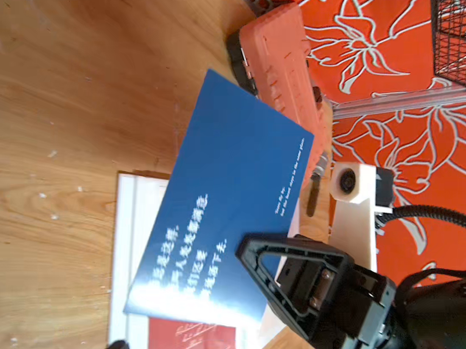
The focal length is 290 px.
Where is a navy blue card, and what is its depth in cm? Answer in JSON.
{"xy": [235, 182], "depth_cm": 20.0}
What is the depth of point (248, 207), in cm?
20.7
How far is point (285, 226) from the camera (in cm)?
22.5
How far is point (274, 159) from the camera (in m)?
0.216
